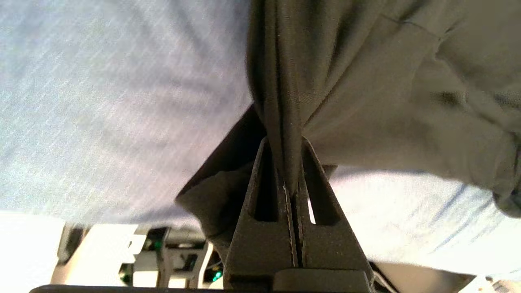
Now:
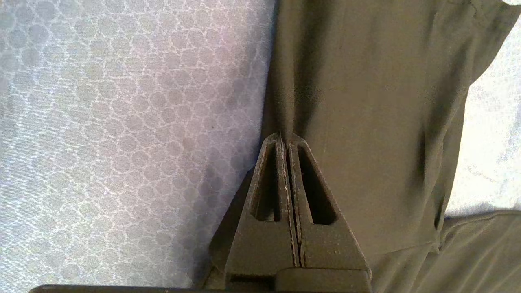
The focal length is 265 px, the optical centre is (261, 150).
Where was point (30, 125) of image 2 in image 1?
out of view
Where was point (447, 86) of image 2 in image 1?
out of view
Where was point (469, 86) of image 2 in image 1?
out of view
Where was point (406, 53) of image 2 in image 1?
out of view
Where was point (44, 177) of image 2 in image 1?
out of view
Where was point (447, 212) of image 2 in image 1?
out of view
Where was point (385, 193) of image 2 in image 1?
out of view
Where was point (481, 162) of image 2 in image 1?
out of view
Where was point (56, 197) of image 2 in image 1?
out of view
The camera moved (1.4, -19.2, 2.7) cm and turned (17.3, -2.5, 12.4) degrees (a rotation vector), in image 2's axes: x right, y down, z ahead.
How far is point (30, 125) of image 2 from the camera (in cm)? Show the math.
Same point in image 1: out of view, so can't triangulate
Depth by eye ≈ 10.5 cm
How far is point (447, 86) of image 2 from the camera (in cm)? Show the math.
Same point in image 1: out of view, so can't triangulate
Depth by eye ≈ 19.6 cm
